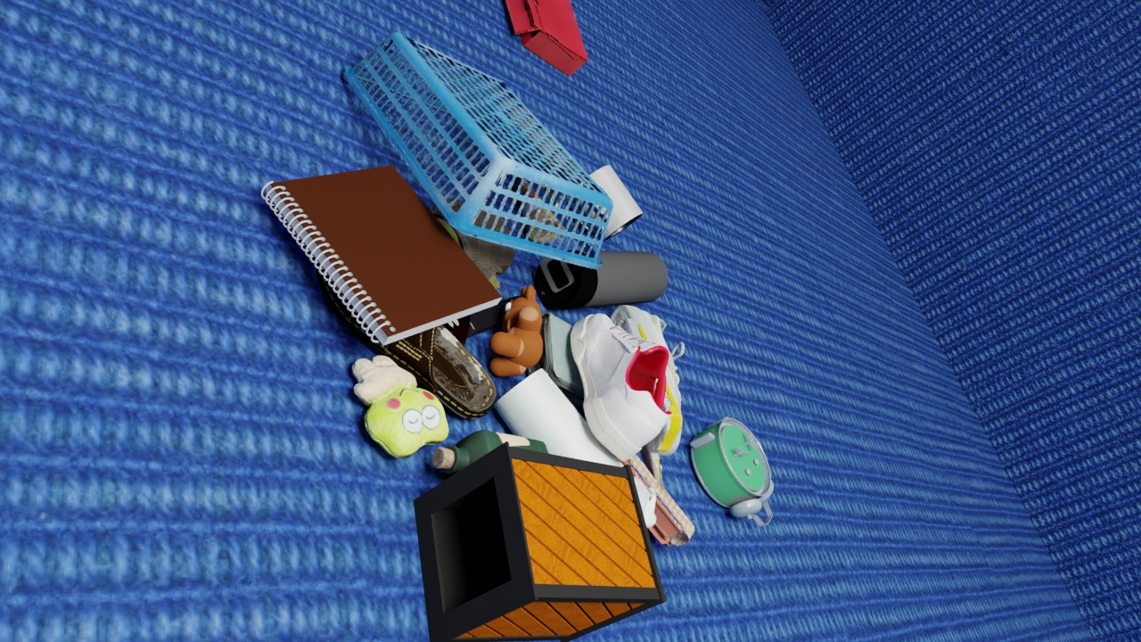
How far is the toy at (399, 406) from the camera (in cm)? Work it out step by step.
Opposite edges: (377, 355), (410, 456)
True size across the line of sight ≈ 10.6 cm
Apparent size = √((410 - 377)² + (456 - 355)²) = 106 px
Focal length ≈ 820 px
Depth = focal length × true size / apparent size = 820 × 10.6 / 106 = 82.0 cm
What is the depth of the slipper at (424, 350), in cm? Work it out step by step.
Opposite edges: (318, 274), (487, 412)
True size across the line of sight ≈ 23.6 cm
Apparent size = √((487 - 318)² + (412 - 274)²) = 218 px
Depth = focal length × true size / apparent size = 820 × 23.6 / 218 = 88.8 cm
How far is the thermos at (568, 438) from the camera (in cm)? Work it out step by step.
Opposite edges: (519, 382), (650, 528)
True size across the line of sight ≈ 22.5 cm
Apparent size = √((650 - 519)² + (528 - 382)²) = 196 px
Depth = focal length × true size / apparent size = 820 × 22.5 / 196 = 94.1 cm
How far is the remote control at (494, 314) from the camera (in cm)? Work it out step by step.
Opposite edges: (468, 322), (519, 297)
True size across the line of sight ≈ 7.2 cm
Apparent size = √((519 - 468)² + (322 - 297)²) = 57 px
Depth = focal length × true size / apparent size = 820 × 7.2 / 57 = 103.6 cm
